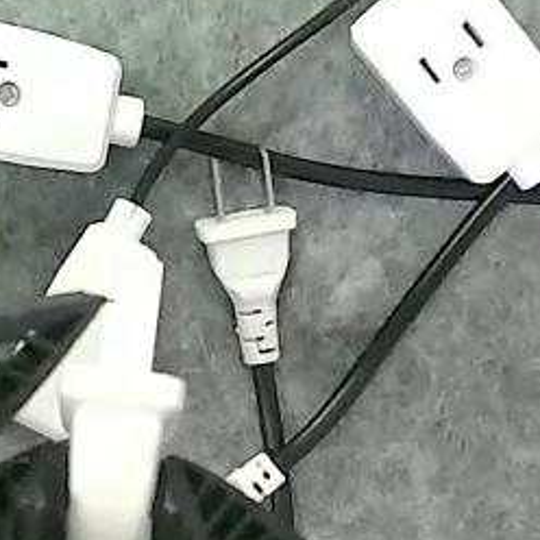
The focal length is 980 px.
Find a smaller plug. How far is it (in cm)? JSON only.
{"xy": [251, 240], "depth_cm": 23.7}
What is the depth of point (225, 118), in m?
0.244
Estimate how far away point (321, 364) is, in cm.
25.4
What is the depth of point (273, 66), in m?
0.244
